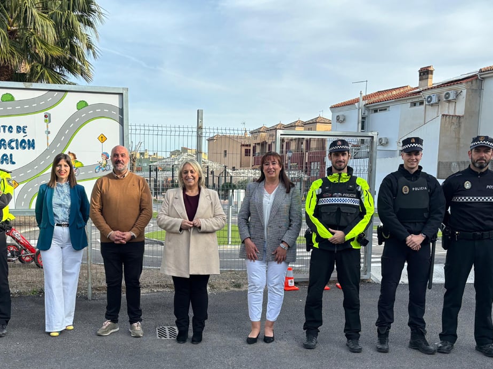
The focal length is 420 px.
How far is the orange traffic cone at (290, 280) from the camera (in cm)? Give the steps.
Endpoints: (288, 266), (296, 290)
Physical span ~ 39.1 cm
Span in the image = sqrt((296 - 288)**2 + (290 - 266)**2) = 25 px
Depth = focal length * physical span / span in the image = 420 * 39.1 / 25 = 656.9 cm
